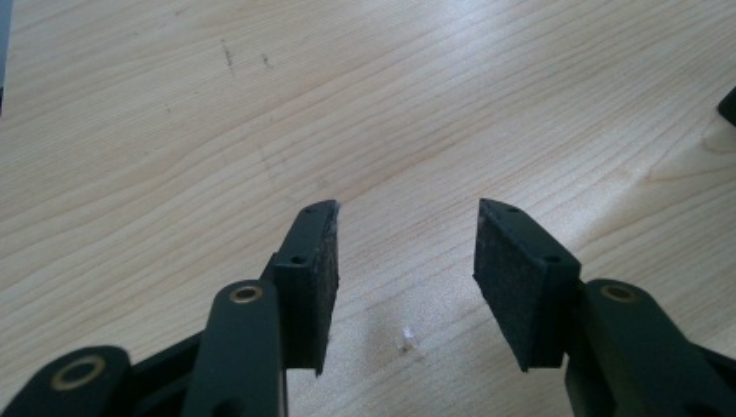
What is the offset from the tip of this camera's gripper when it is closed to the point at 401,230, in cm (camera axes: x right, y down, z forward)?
(0.4, 0.2, 4.3)

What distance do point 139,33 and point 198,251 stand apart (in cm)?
19.2

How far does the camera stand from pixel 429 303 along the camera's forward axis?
140 mm

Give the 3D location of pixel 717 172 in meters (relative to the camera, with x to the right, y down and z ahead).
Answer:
(0.136, -0.014, 0.146)

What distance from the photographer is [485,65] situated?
194 mm

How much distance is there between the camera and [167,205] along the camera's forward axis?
184 millimetres

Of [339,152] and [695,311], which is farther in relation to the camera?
[339,152]

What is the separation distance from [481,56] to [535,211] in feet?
0.307

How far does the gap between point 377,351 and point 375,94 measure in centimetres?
12.7

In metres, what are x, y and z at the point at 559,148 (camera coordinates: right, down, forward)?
(0.083, -0.026, 0.163)

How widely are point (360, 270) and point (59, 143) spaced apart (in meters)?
0.202

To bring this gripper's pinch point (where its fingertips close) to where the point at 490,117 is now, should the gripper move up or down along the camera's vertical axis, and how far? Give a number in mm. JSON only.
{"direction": "up", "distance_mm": 50}

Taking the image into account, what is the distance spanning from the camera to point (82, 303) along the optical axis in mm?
165

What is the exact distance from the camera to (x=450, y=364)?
129mm

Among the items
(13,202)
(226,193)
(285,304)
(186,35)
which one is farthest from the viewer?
(186,35)

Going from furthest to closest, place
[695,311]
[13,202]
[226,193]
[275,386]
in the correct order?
[13,202] → [226,193] → [695,311] → [275,386]

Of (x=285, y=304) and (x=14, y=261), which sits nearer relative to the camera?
(x=285, y=304)

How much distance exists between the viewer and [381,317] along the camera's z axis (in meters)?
0.141

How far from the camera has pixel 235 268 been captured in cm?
16.1

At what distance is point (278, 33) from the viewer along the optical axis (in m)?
0.236

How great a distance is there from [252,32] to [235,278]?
167 millimetres

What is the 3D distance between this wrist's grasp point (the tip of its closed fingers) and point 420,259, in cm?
3.9

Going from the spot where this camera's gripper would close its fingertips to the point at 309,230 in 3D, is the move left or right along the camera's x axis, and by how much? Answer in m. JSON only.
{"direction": "left", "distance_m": 0.023}

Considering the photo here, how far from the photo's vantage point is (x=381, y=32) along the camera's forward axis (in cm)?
22.0

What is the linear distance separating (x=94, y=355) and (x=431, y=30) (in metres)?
0.214

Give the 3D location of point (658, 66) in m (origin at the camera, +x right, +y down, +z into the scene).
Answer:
(0.136, -0.066, 0.175)
